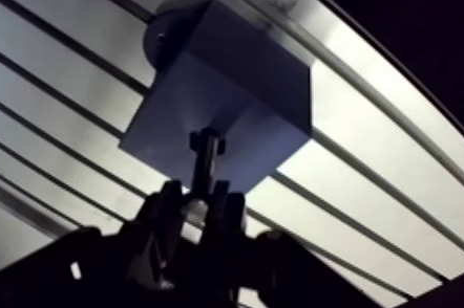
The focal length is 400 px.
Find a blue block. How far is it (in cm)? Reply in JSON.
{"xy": [231, 87], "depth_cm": 17.9}
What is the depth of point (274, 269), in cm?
12.3
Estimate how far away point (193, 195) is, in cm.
17.1
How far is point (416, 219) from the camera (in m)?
0.334
